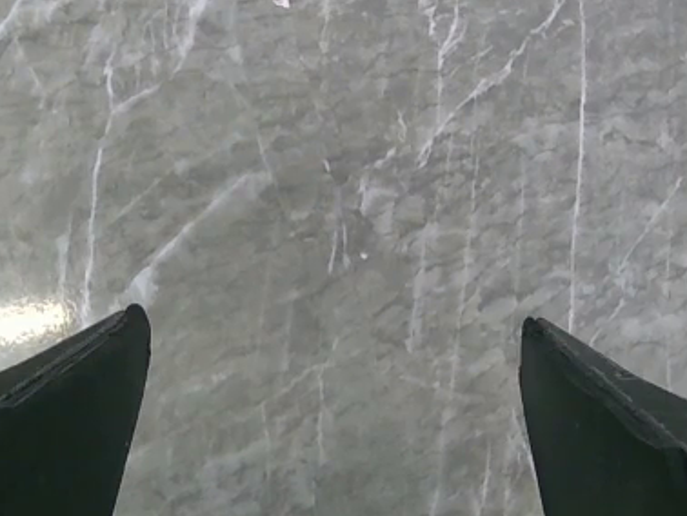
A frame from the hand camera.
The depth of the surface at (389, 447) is 389 mm.
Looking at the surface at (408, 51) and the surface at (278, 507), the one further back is the surface at (408, 51).
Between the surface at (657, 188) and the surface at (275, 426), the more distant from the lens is the surface at (657, 188).
